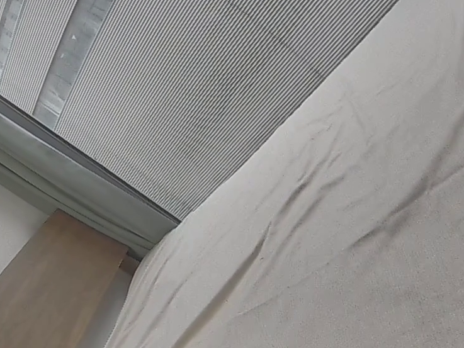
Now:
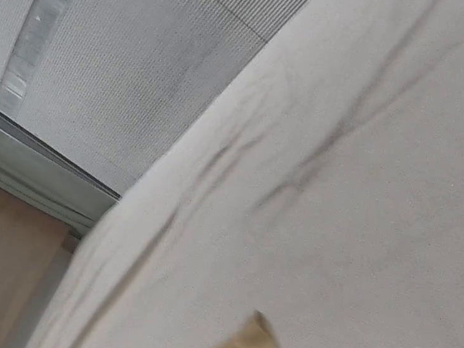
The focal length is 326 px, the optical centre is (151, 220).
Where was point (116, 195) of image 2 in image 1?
[174, 218]
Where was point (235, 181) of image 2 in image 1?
[322, 219]
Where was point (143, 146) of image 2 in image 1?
[201, 171]
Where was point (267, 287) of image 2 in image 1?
[373, 316]
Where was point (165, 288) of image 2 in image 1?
[264, 314]
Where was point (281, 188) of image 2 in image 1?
[373, 231]
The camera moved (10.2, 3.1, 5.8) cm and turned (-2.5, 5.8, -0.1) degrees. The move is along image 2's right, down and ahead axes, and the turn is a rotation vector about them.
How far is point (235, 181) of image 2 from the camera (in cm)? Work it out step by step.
Match in image 1: (322, 219)
Lens distortion: too large to triangulate
Estimated depth ≈ 43.8 cm
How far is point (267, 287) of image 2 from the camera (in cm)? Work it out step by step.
Match in image 1: (373, 316)
Lens distortion: too large to triangulate
Estimated depth ≈ 25.6 cm
